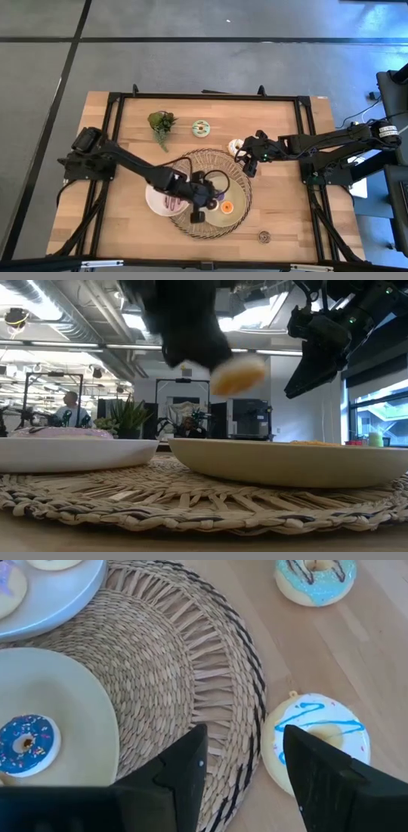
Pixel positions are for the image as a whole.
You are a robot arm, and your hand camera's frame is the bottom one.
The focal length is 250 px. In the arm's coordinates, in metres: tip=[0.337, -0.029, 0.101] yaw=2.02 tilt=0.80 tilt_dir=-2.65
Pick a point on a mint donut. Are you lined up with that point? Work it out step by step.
Mint donut: pixel (315, 576)
Going straight down, the gripper lands at: (240, 779)
Offset right in the image ≈ 0.078 m
Offset up in the image ≈ 0.190 m
Image right, in the arm's axes = (cos(yaw), sin(yaw)) = (cos(2.02), sin(2.02)) = (-0.434, 0.901)
Image up, in the arm's axes = (-sin(yaw), cos(yaw)) = (-0.901, -0.434)
Move = offset right × image right + offset up × image up = 0.078 × (-0.434, 0.901) + 0.190 × (-0.901, -0.434) = (-0.205, -0.012) m
Goal = tip + move = (0.337, -0.029) + (-0.205, -0.012) = (0.132, -0.041) m
Distance to move = √((-0.205)² + (-0.012)²) = 0.205 m
Lined up (within 0.02 m)? 0.205 ≥ 0.02, so no
